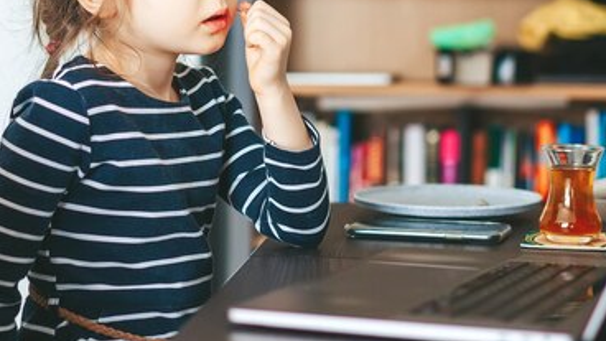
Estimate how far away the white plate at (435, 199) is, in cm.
140.2
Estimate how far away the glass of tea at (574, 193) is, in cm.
121.5
